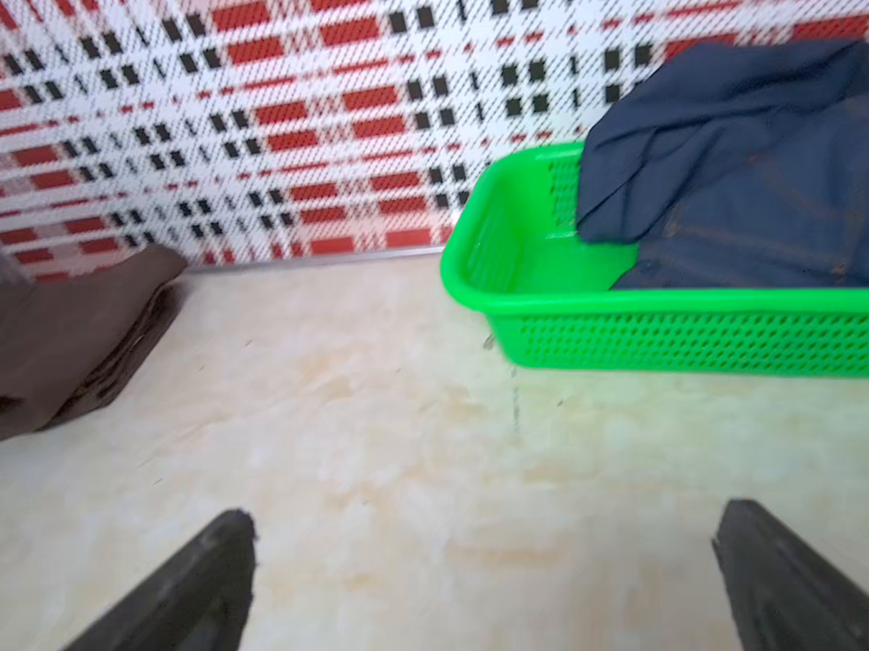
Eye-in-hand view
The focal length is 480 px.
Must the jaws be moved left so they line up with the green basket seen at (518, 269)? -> No
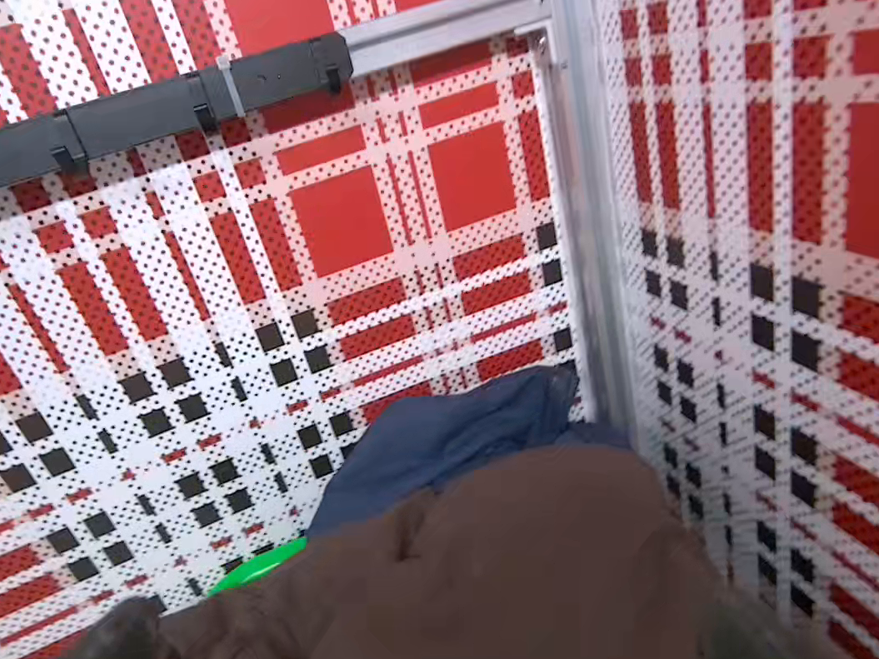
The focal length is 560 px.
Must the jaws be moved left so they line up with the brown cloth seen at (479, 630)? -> No
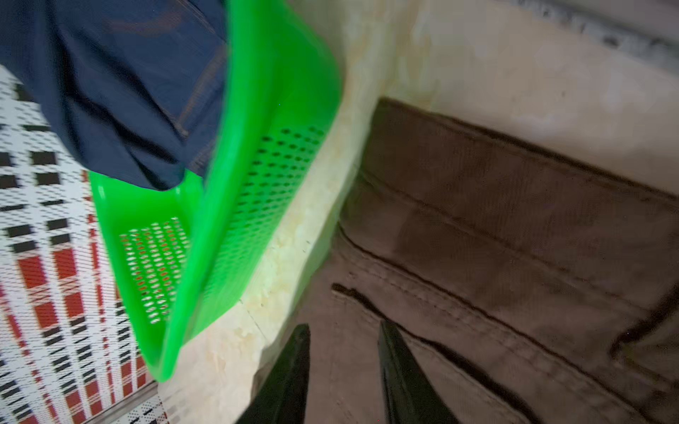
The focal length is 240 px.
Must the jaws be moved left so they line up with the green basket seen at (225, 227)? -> Yes
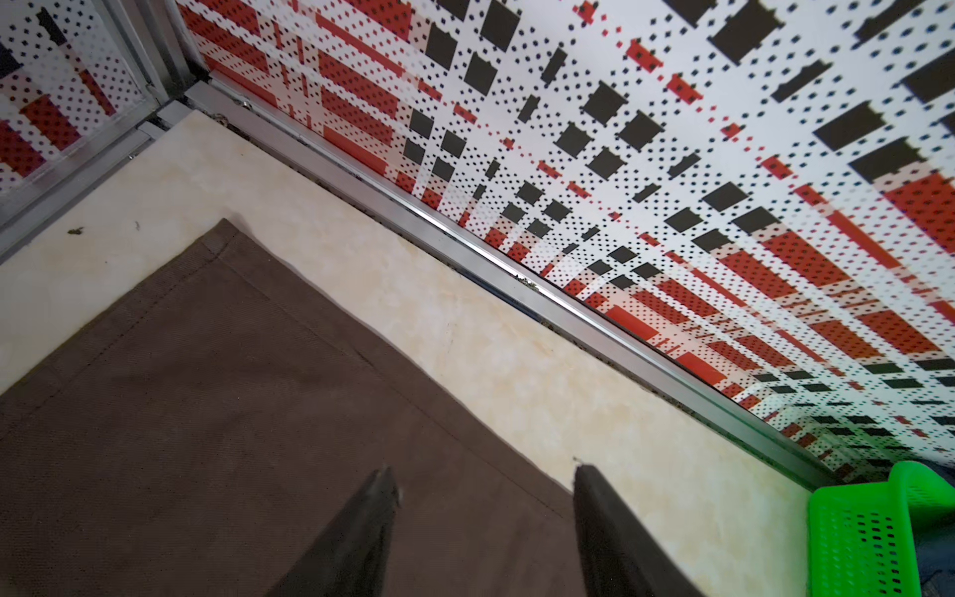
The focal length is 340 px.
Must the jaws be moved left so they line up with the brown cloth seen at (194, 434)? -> Yes
